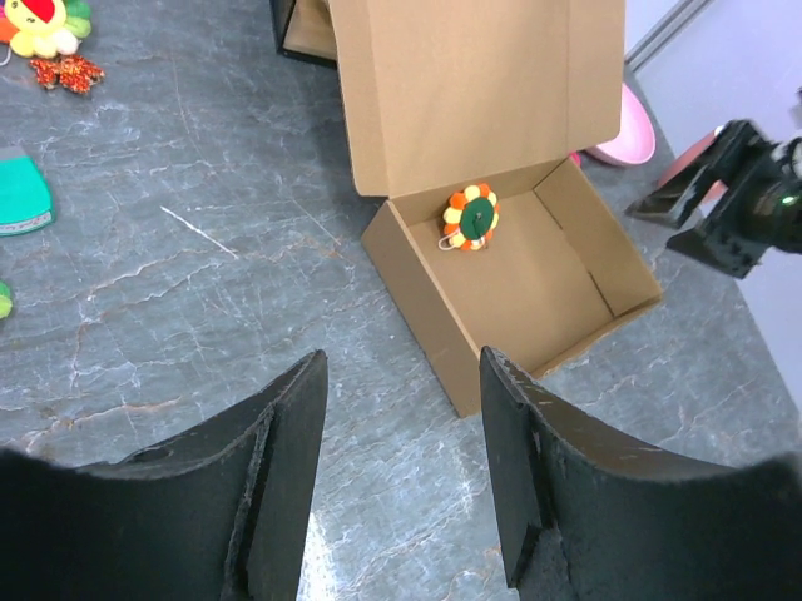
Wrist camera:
Question: Which direction would be a mistaken instruction for sliding from the flower toy at [471, 213] over to the plush toy at [40, 28] in this image, left or right?
Answer: right

Question: Which edge of the flower toy at [471, 213], right or left as the camera sees it, should a person grab to hold it at the end nearest the gripper?
Answer: left

Question: To extend this photo's scene beyond the plush toy at [40, 28], continuing away from the gripper, should I add canvas on the right or left edge?
Answer: left

Question: Working up from the photo's lower edge, would the flower toy at [471, 213] be met later than the plush toy at [40, 28]?
Answer: no

